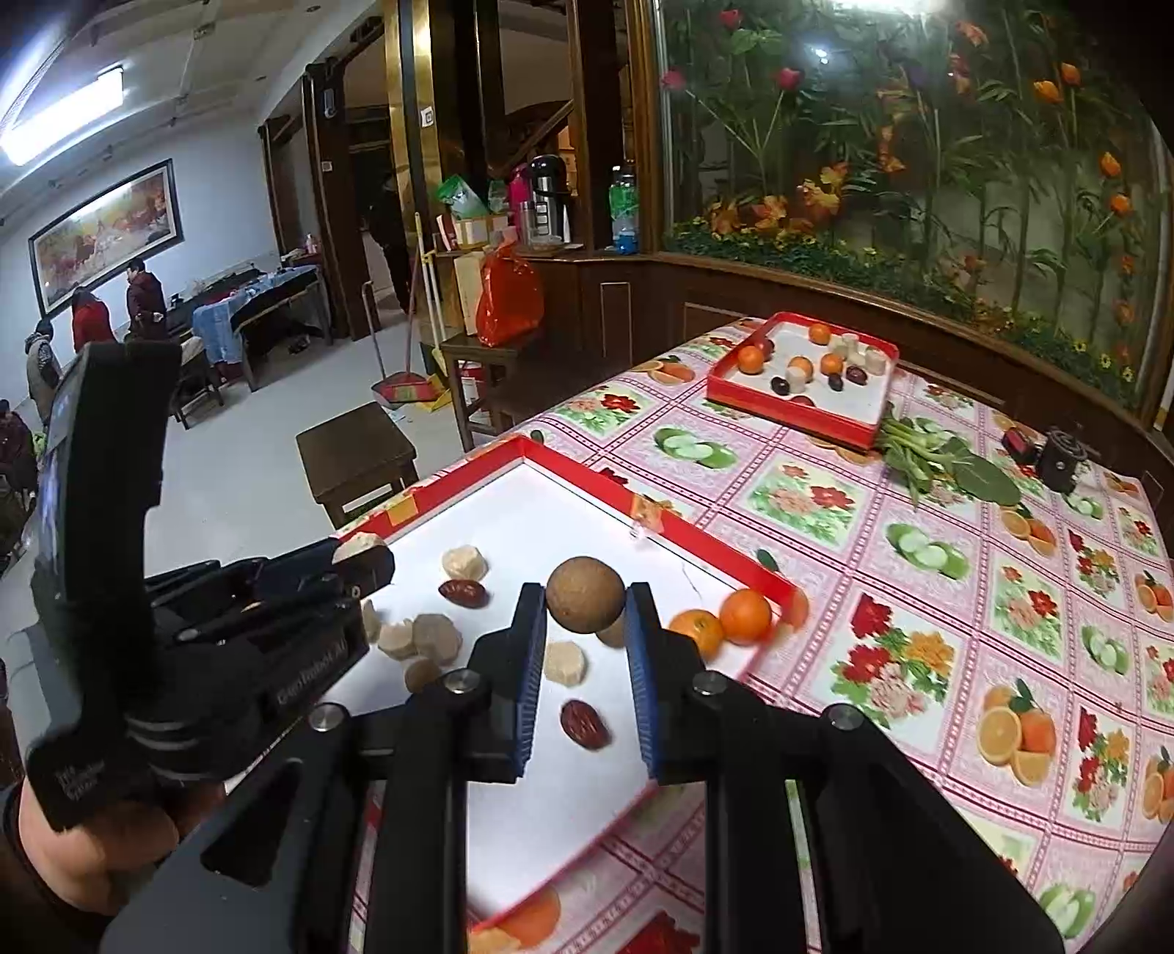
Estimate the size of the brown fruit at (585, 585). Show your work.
True span ~ 2.0 cm
Edge pixels: (585, 556), (585, 634)
Span in the image = 634 - 556 = 78 px
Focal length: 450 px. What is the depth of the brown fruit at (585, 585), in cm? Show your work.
Depth = focal length * true span / span in the image = 450 * 2.0 / 78 = 11.5 cm
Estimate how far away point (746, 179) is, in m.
1.018
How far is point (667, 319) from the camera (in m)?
1.368
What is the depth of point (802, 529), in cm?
30.8
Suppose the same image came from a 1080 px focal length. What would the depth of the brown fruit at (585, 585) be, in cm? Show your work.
Depth = focal length * true span / span in the image = 1080 * 2.0 / 78 = 27.7 cm
